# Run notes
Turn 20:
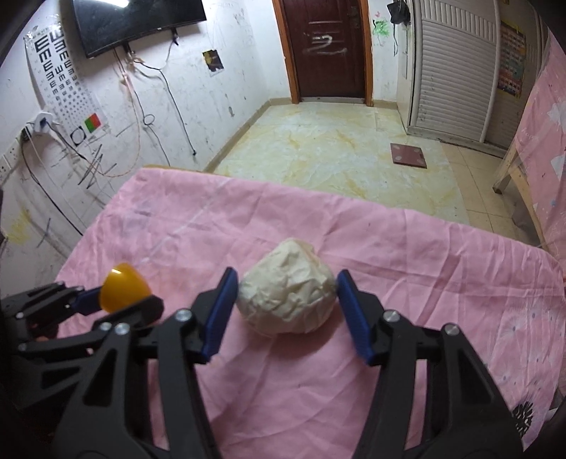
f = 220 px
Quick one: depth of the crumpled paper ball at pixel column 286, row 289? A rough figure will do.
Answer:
10 cm
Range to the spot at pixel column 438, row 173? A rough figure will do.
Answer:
122 cm
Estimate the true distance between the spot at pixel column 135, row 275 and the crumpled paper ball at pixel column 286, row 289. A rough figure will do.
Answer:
11 cm
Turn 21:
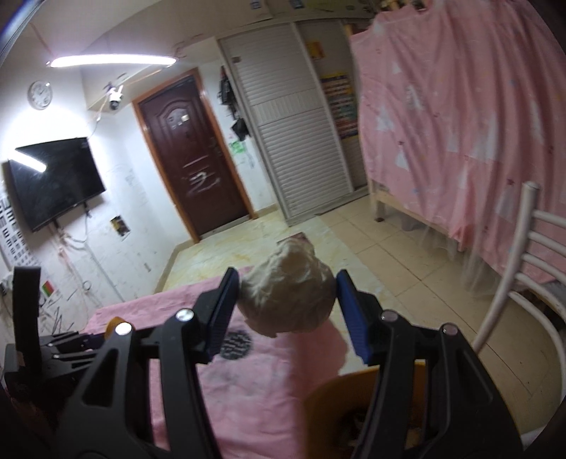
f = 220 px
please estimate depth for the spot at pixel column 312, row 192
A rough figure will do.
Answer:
216 cm
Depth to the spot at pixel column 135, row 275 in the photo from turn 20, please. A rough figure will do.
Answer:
12 cm
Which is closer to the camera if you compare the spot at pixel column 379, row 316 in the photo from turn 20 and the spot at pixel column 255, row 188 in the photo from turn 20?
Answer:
The spot at pixel column 379, row 316 in the photo from turn 20
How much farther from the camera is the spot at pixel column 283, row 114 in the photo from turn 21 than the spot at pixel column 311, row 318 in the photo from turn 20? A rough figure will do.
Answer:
171 cm
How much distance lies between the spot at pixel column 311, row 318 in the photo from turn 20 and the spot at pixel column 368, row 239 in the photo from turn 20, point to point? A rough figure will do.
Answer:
7 cm
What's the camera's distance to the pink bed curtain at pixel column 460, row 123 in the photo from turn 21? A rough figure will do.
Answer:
69 cm
